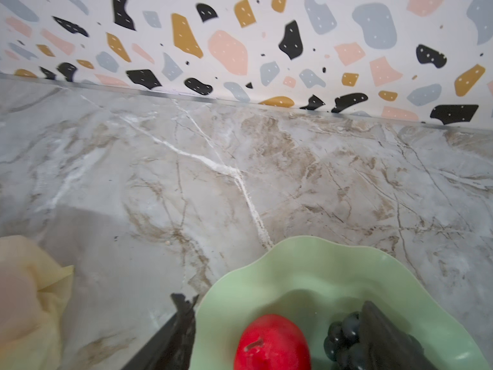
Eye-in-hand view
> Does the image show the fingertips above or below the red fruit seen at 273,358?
above
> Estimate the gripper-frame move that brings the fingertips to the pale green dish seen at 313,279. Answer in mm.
31 millimeters to the right, 66 millimeters down, 79 millimeters forward
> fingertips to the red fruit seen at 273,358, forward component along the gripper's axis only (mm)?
25 millimeters
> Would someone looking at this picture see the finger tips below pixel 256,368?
no
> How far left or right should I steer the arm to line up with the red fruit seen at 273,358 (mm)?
4 millimeters to the left
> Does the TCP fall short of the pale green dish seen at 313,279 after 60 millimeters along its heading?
yes
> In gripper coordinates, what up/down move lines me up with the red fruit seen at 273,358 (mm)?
80 millimeters down
